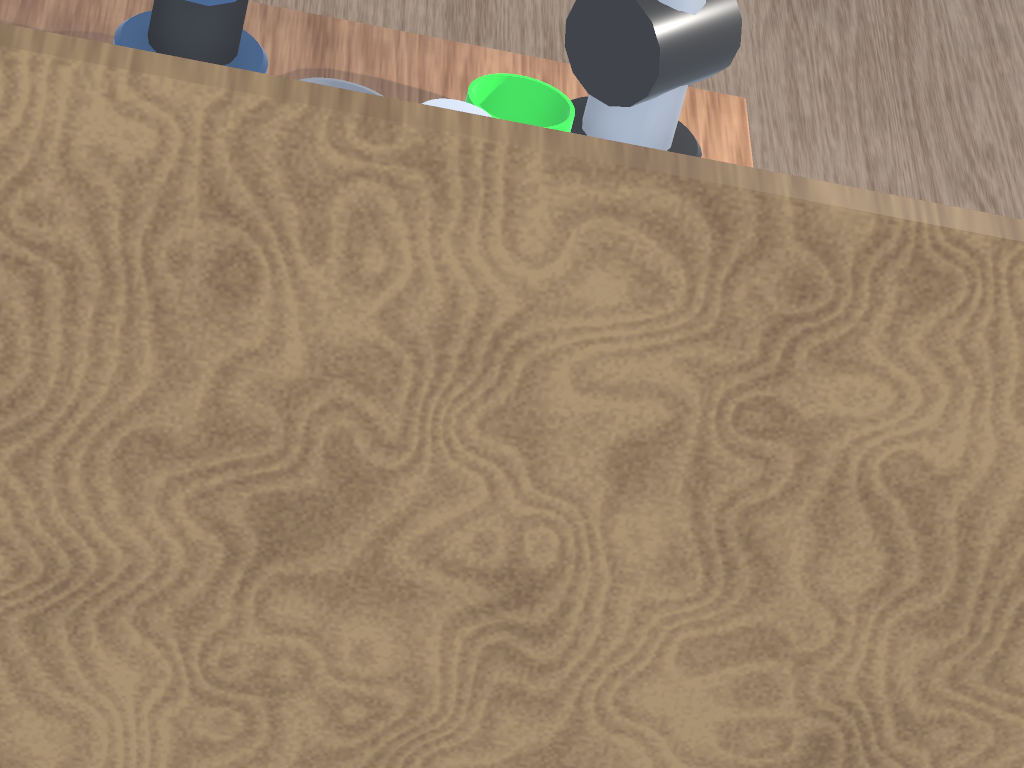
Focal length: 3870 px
### Kindly provide the distance between pixel (9, 720) and pixel (683, 722). Use feet.
Best guess: 1.0 feet.

### What distance is pixel (537, 43) from the camera at? Use feet.
Close to 16.1 feet.

### please estimate depth for pixel (543, 534)
Use feet.
It's roughly 5.8 feet from the lens.

